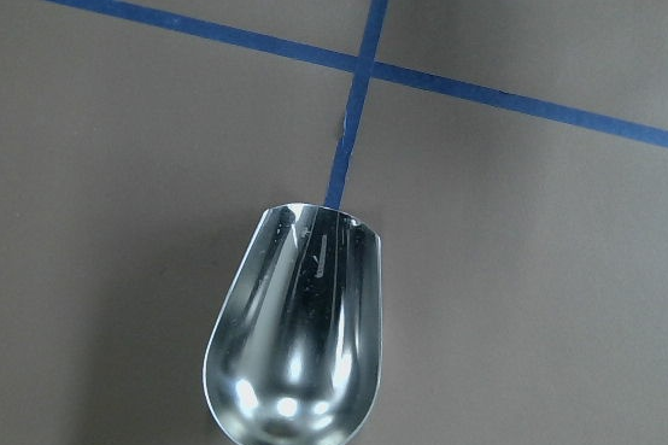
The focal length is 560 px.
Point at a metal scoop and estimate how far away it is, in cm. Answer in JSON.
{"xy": [294, 347], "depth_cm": 31.1}
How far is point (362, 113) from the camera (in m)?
0.343
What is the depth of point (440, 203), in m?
0.346
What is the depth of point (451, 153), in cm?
34.5
